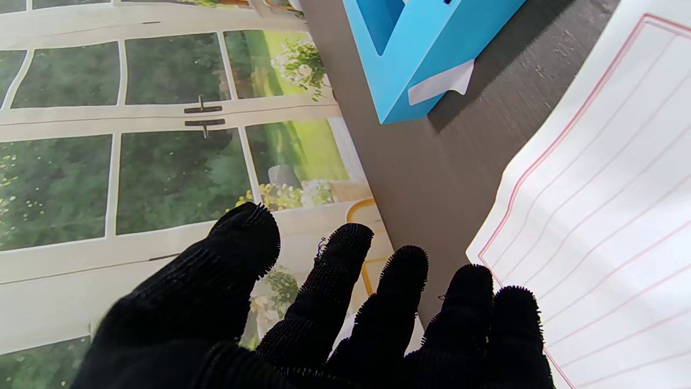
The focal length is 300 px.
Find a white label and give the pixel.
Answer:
[441,82]

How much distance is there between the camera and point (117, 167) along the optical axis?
46.5 cm

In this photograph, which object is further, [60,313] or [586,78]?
[60,313]

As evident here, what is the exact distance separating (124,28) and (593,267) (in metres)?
0.850

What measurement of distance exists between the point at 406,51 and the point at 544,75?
10.5 centimetres

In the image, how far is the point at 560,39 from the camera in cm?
18.6

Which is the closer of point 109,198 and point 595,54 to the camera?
point 595,54

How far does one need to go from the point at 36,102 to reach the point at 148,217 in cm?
29.3

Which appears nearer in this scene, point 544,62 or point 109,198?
point 544,62

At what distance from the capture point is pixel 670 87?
140 mm

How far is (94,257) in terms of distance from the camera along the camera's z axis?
15.69 inches

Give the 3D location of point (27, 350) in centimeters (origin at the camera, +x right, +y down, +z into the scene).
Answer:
(-36.0, 16.7, 33.4)

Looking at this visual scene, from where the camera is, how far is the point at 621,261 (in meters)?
0.177

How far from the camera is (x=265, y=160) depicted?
21.14 inches

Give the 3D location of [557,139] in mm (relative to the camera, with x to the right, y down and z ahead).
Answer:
(149, -45, 199)

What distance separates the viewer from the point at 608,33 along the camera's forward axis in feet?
0.523

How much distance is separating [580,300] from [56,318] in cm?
54.3

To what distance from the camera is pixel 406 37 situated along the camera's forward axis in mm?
244
